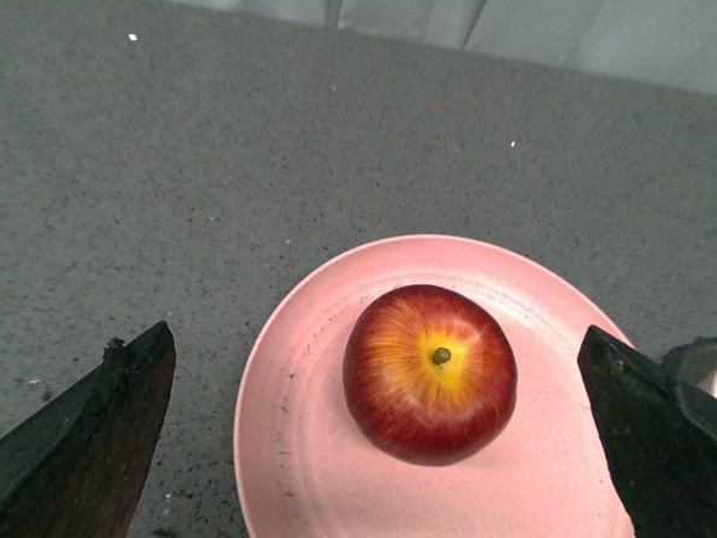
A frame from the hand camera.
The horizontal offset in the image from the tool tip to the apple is 3.2 centimeters right.
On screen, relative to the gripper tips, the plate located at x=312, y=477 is lower.
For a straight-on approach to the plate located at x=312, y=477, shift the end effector 1.7 centimeters left and 14.5 centimeters down.
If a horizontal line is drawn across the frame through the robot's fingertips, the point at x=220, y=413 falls below it.
